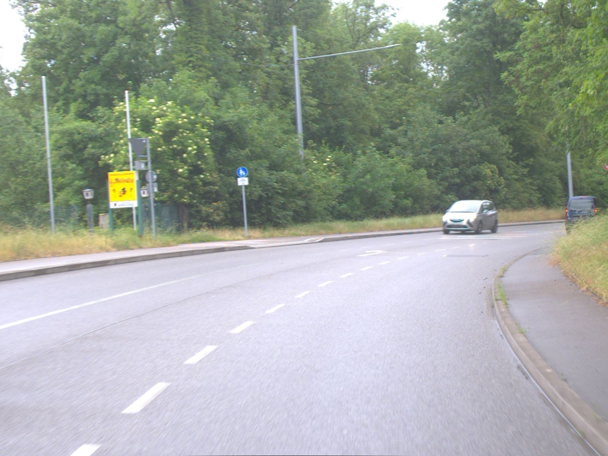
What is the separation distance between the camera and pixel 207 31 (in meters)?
62.1

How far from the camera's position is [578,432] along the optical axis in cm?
895

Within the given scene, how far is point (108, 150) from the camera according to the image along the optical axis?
54122 mm

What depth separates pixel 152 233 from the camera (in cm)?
4326

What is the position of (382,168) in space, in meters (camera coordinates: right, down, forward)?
(4.79, -3.62, 79.26)

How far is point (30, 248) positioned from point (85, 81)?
3454cm

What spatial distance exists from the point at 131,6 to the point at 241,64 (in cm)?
675

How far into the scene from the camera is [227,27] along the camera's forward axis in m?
67.0

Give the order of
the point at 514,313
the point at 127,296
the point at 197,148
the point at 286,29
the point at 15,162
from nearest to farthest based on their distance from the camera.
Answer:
the point at 514,313, the point at 127,296, the point at 197,148, the point at 15,162, the point at 286,29

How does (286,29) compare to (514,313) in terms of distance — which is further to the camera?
(286,29)

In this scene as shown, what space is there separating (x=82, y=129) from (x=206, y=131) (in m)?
5.33

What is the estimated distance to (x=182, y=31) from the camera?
6367cm

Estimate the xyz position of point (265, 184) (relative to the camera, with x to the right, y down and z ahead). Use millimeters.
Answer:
(-1661, -1895, 56408)

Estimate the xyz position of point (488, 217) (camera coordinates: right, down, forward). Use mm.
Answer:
(8828, -521, 62341)

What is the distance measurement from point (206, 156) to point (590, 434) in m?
45.4

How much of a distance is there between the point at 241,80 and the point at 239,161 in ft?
34.7

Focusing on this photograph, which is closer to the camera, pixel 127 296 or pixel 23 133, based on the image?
pixel 127 296

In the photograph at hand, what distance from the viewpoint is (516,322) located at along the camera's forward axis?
1587 centimetres

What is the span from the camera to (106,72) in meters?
66.2

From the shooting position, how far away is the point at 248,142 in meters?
56.8

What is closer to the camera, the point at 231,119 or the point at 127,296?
the point at 127,296

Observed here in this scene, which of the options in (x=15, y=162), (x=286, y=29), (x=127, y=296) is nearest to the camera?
(x=127, y=296)

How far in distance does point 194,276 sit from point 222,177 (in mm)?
27703
